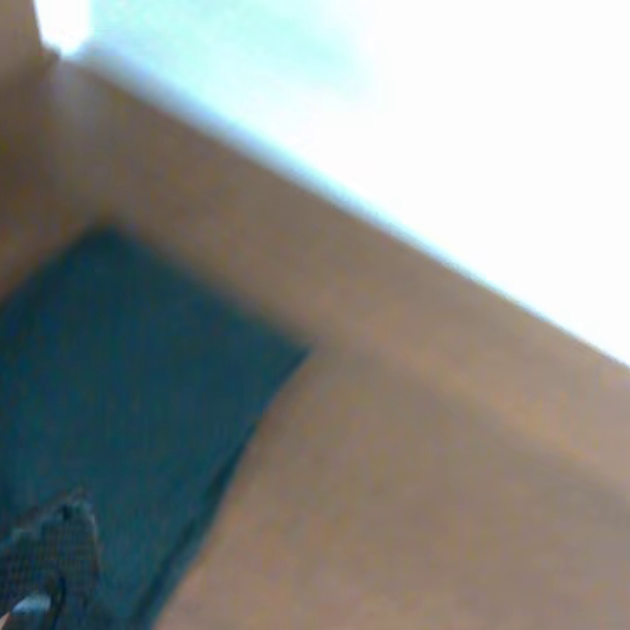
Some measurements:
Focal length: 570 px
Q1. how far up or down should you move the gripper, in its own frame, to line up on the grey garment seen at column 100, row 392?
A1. down 15.6 cm

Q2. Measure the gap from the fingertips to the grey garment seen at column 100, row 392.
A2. roughly 36.9 cm

